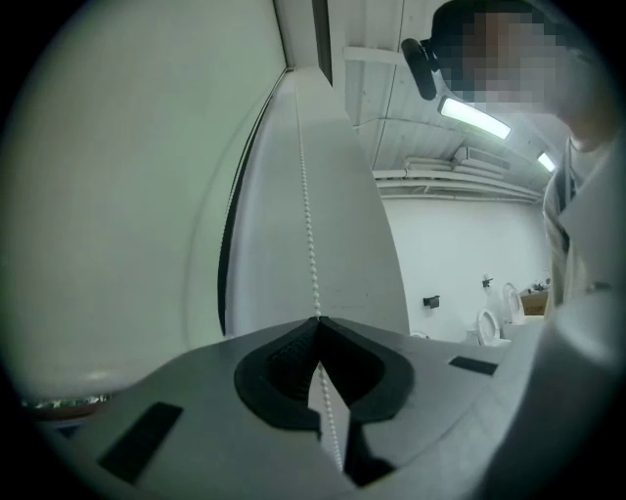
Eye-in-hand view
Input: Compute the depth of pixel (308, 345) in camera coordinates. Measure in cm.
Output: 8.8 centimetres
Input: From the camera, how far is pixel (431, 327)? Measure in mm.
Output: 1305 millimetres
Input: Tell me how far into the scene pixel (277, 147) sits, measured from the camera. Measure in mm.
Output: 262 millimetres
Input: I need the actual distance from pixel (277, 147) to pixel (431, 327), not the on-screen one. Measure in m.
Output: 2.077 metres
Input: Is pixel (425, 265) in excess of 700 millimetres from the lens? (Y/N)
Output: Y
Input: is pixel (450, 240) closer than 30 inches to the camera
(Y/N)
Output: N
